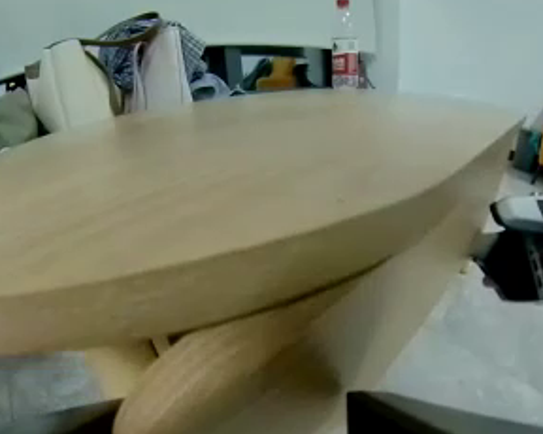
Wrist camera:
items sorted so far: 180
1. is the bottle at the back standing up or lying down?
it's standing upright.
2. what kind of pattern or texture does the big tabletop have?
a faint, pale wood grain
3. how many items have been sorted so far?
180 items have been sorted so far.
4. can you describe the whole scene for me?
a pale wooden table with a curved edge fills most of the view, seen from close up near its rim. behind it there's a light-coloured bag, some dark patterned fabric and a bottle against a pale wall. some black and white equipment sticks in from the right, above a grey floor.
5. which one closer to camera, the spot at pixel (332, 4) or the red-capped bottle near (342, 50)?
red-capped bottle near (342, 50)
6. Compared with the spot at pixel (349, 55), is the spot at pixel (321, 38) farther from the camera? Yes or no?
yes
